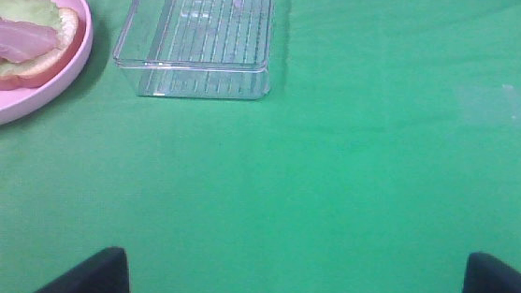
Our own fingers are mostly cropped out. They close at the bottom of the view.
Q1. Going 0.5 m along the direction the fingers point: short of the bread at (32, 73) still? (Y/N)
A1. N.

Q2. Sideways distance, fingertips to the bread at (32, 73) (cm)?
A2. left 23.0

